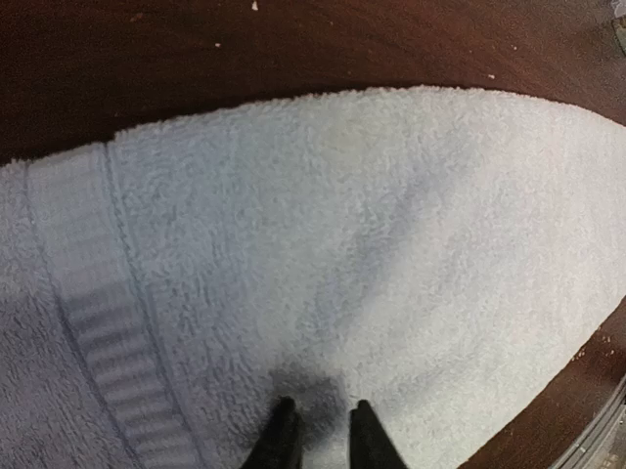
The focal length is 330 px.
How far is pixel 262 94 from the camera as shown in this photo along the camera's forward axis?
0.091m

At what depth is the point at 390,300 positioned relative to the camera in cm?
10.7

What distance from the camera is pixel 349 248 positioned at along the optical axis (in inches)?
3.96

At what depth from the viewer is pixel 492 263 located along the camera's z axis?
13.0 centimetres

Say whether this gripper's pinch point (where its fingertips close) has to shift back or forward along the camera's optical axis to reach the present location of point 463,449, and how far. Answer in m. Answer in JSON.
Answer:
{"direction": "forward", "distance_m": 0.036}

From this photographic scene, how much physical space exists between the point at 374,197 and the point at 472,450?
0.450ft

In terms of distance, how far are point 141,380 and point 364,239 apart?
0.079 metres

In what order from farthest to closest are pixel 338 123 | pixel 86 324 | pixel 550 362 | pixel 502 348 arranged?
pixel 550 362 → pixel 502 348 → pixel 338 123 → pixel 86 324

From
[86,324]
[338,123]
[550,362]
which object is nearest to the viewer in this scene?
[86,324]

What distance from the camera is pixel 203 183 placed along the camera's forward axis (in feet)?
0.275

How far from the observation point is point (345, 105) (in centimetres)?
10.1

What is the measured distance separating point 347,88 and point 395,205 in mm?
43

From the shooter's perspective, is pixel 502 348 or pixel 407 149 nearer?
pixel 407 149

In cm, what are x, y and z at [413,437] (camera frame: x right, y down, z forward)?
(3.7, 7.7, 11.3)

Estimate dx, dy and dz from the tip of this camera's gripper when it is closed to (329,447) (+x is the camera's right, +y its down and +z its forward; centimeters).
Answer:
(0.2, 1.5, 0.3)

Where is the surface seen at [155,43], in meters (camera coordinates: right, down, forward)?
(-0.049, -0.059, 0.076)

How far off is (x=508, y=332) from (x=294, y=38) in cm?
15.4

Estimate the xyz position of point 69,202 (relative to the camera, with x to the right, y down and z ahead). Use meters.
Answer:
(-0.066, -0.011, 0.069)

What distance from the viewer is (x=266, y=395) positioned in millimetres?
88

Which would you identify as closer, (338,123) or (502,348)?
(338,123)

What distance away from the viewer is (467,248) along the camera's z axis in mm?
123

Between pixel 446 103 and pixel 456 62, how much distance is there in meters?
0.028

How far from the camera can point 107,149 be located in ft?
0.238

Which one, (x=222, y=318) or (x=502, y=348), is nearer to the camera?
(x=222, y=318)

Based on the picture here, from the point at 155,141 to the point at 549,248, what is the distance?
190mm

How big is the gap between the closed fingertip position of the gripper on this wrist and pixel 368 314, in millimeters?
35

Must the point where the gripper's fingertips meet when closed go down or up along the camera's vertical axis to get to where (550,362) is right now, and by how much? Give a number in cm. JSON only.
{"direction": "down", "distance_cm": 1.9}
